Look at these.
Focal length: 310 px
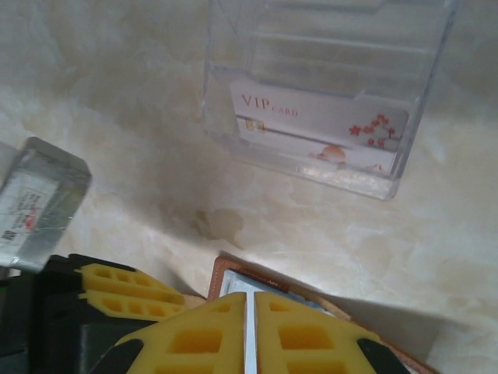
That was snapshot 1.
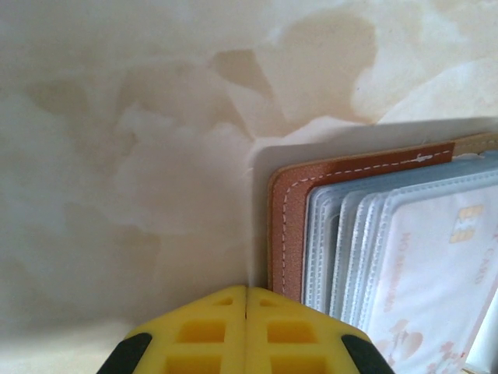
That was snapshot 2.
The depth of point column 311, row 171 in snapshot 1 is nineteen centimetres.
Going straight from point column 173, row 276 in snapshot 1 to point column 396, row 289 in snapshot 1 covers seventeen centimetres.
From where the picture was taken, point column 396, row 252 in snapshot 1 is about eighteen centimetres away.
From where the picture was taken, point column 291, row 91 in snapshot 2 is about seven centimetres away.
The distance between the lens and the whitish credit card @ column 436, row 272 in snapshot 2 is nine centimetres.
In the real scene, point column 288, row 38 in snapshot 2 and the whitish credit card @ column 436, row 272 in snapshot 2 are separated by eight centimetres, point to point.
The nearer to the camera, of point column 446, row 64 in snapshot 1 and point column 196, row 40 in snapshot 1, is point column 446, row 64 in snapshot 1.
